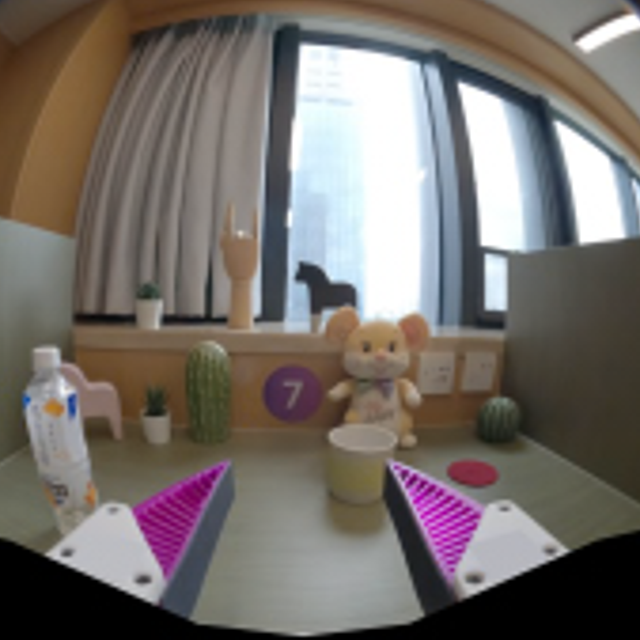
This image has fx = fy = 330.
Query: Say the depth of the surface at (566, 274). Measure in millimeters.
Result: 490
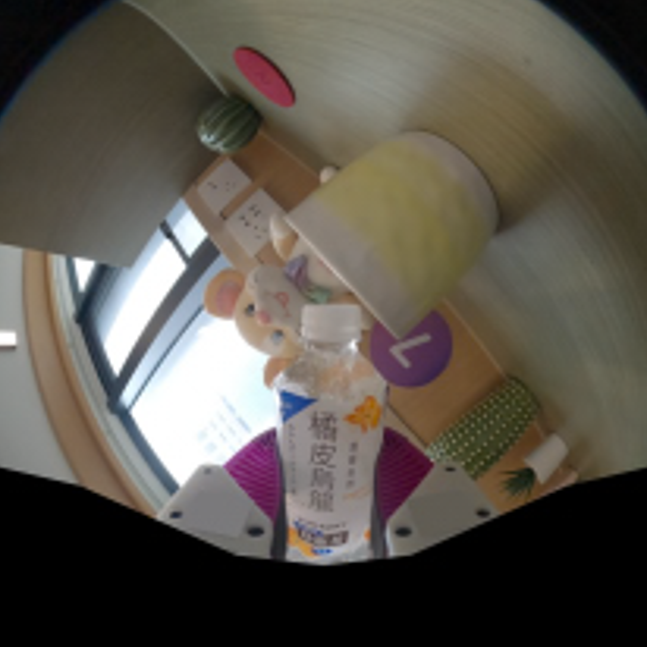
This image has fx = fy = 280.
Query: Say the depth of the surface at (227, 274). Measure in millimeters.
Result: 349
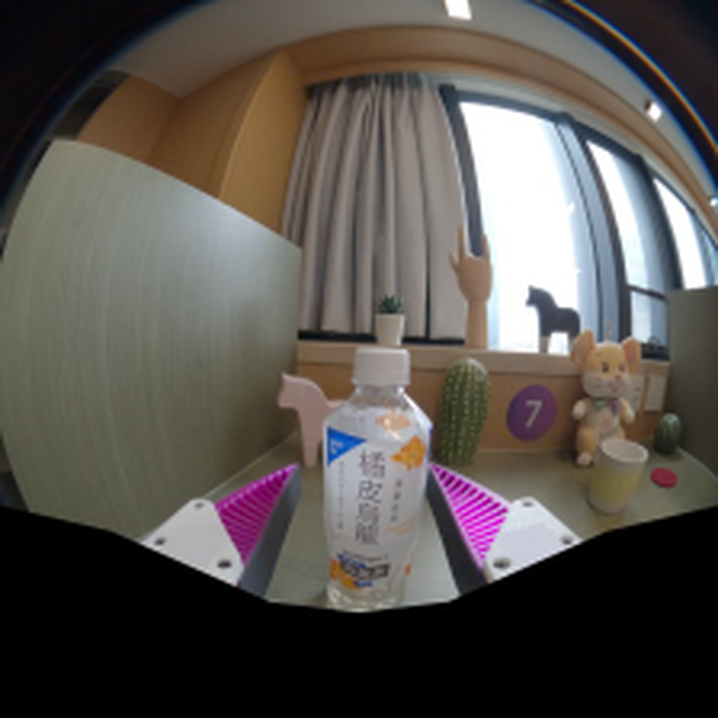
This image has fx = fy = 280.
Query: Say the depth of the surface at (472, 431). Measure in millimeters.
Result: 437
